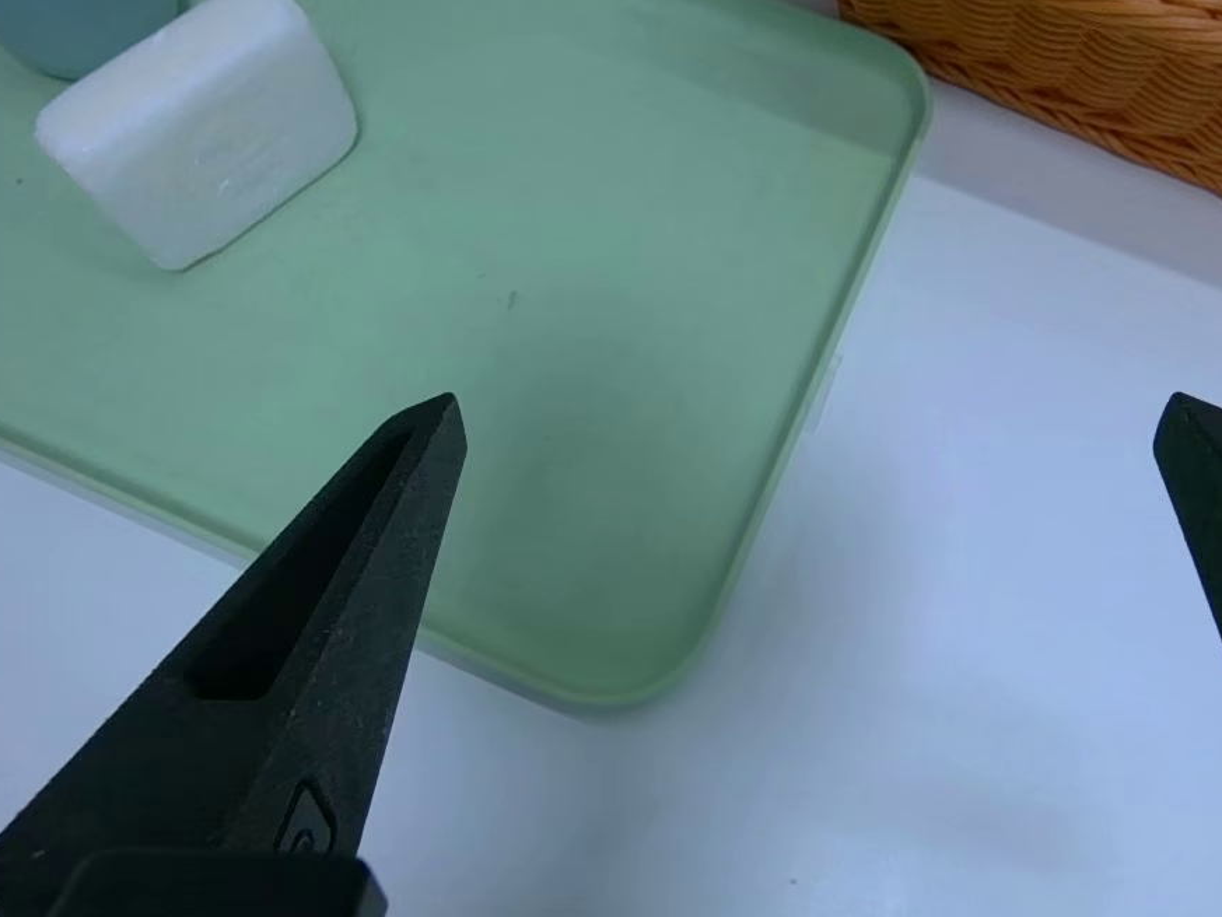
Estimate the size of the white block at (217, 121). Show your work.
True size ~ 8.3 cm
Opposite edges: (95, 200), (326, 51)
Apparent size = sqrt((326 - 95)**2 + (200 - 51)**2) = 275 px
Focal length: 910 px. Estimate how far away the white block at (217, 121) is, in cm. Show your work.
Depth = focal length * true size / apparent size = 910 * 8.3 / 275 = 27.5 cm
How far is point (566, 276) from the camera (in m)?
0.31
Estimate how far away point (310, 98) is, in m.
0.30
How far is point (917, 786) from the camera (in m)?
0.26
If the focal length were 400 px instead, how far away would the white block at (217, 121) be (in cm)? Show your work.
Depth = focal length * true size / apparent size = 400 * 8.3 / 275 = 12.1 cm
